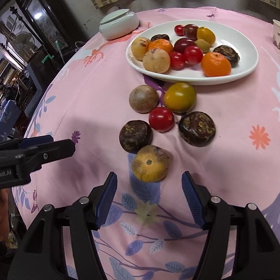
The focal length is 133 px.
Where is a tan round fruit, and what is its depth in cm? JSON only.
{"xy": [143, 99], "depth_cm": 16.6}
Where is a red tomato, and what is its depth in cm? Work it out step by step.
Pixel: (161, 119)
Endpoints: (148, 119), (174, 119)
Apparent size = 174 - 148 = 26 px
Real size ≈ 3.0 cm
Depth = focal length × real size / apparent size = 133 × 3.0 / 26 = 15.3 cm
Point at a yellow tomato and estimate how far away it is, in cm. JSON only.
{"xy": [179, 97], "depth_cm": 14.3}
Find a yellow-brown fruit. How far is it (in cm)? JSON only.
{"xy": [150, 163], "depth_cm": 13.1}
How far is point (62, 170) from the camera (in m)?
0.197
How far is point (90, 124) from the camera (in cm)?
21.2
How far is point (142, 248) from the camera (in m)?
0.122
